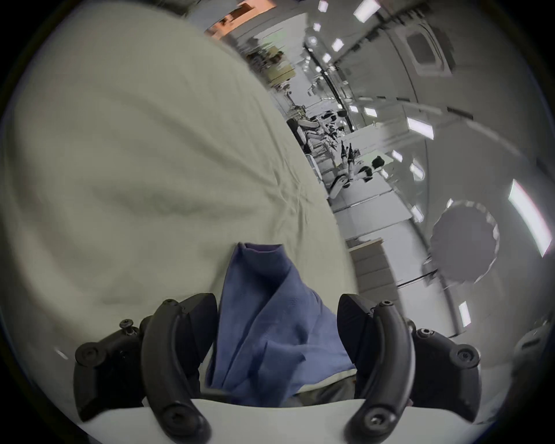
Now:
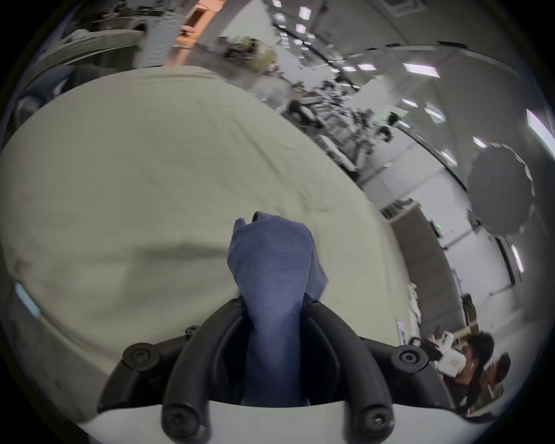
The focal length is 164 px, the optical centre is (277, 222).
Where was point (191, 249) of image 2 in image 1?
[193, 135]
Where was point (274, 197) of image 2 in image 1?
[271, 158]
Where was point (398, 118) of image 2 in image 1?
[383, 164]
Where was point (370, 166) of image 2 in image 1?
[342, 200]
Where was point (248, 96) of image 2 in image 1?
[264, 92]
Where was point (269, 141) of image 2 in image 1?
[274, 124]
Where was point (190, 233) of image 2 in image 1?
[197, 125]
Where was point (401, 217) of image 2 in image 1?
[361, 248]
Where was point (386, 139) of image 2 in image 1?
[366, 178]
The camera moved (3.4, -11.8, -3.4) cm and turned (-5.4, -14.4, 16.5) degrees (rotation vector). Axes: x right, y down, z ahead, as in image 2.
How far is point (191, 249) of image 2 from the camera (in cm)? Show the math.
Match in image 1: (193, 135)
Lens distortion: too large to triangulate
Estimated depth ≈ 19.2 cm
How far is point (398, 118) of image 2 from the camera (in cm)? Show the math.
Match in image 1: (383, 164)
Lens distortion: too large to triangulate
Estimated depth ≈ 182.3 cm
